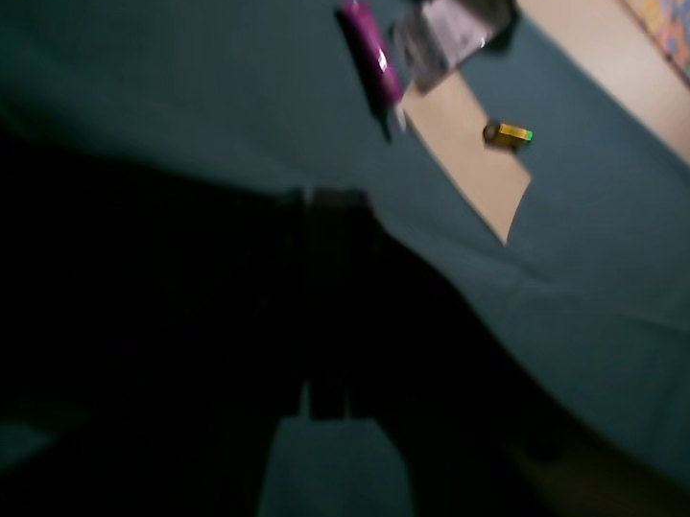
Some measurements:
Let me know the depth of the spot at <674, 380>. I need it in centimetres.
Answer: About 55.5 centimetres.
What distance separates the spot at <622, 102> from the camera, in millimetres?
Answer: About 568 millimetres.
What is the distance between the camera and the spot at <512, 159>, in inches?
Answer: About 16.0 inches.
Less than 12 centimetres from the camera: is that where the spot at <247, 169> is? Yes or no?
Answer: No.
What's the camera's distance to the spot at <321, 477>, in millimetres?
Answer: About 253 millimetres.
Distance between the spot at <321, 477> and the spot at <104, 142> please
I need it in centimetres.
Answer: About 17.9 centimetres.
